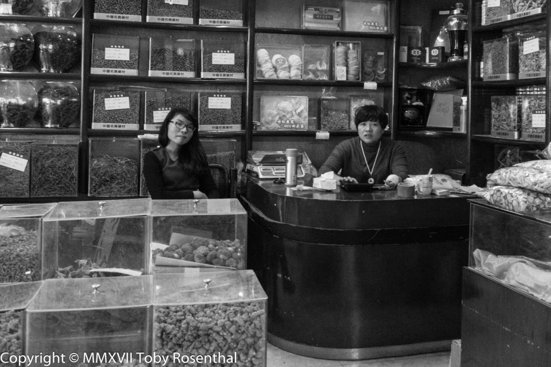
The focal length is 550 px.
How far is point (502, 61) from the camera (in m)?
3.861
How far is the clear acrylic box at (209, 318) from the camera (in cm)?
148.7
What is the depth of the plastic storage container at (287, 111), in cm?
435.2
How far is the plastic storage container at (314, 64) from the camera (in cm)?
441.4
